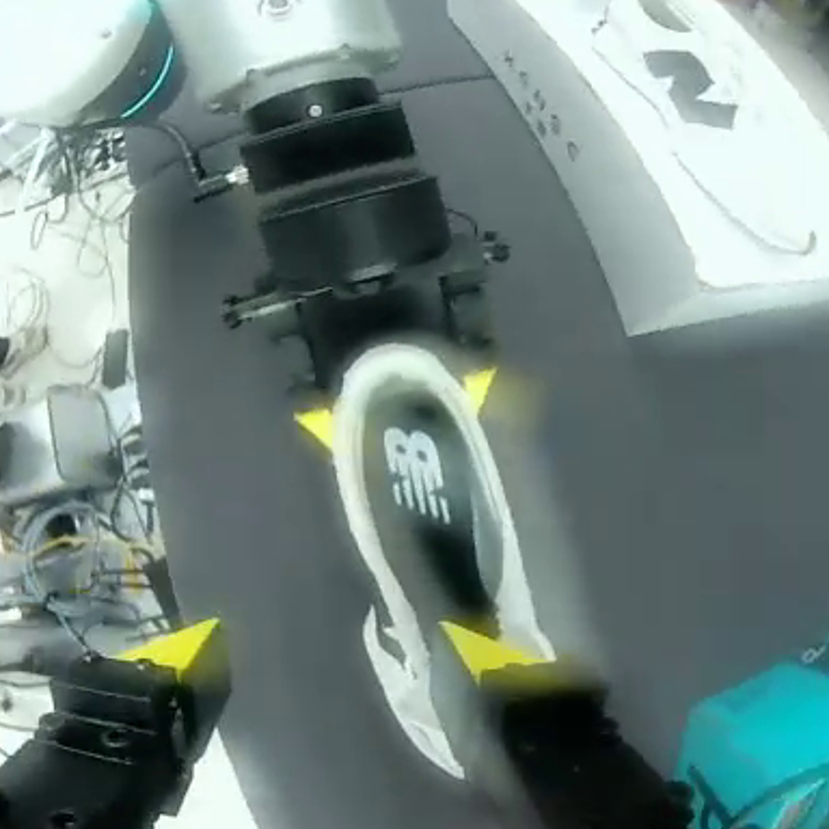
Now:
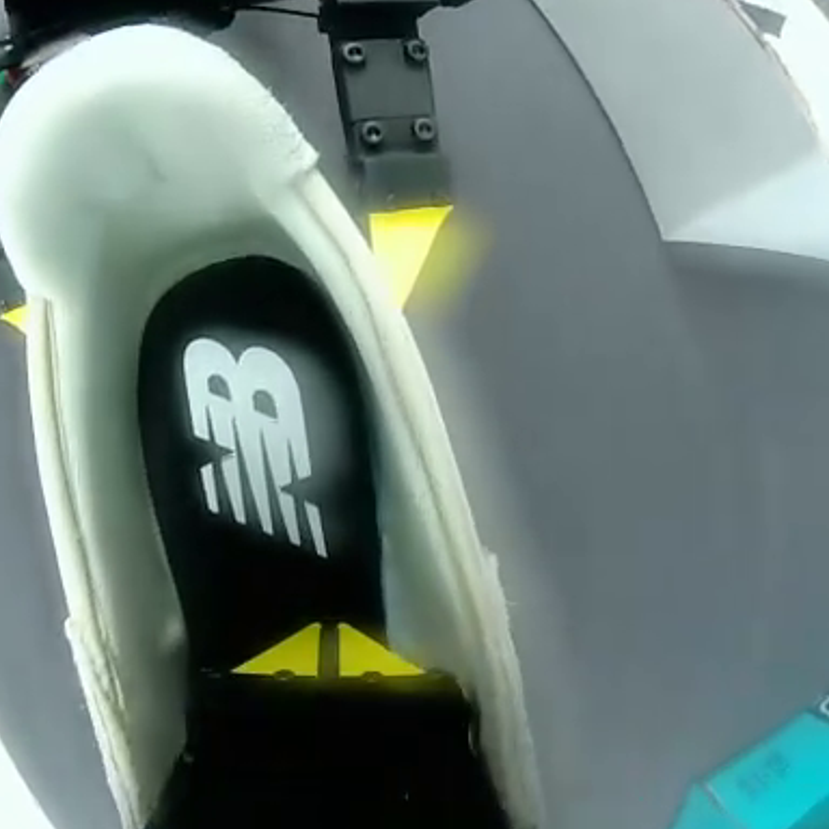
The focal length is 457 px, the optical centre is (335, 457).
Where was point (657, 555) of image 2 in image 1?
[629, 526]
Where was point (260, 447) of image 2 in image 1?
[418, 475]
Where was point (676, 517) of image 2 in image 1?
[640, 503]
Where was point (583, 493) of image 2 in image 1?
[578, 491]
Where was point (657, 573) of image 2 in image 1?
[631, 537]
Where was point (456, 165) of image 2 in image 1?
[502, 310]
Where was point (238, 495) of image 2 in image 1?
[407, 497]
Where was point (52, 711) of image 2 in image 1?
[261, 648]
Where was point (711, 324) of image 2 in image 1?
[661, 384]
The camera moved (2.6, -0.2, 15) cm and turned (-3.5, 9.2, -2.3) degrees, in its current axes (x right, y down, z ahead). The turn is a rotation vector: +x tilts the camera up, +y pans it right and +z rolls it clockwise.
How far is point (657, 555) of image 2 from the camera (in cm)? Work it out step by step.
Match in image 1: (629, 526)
Lens distortion: too large to triangulate
Depth by eye ≈ 15.2 cm
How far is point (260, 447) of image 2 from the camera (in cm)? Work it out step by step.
Match in image 1: (418, 475)
Lens distortion: small
Without the rotation = (418, 475) rotated by (3.5, -9.2, 2.3) degrees = (343, 449)
Disparity in x = 343 − 260 = 83 px
Pixels from centre = 343 − 335 = 8 px
Depth = (focal length × move right − pixels from centre × move ahead) / disparity = (457 × 2.6 − 8 × 15) / 83 = (1188.2 − 120) / 83 = 1068.2 / 83 = 12.9 cm
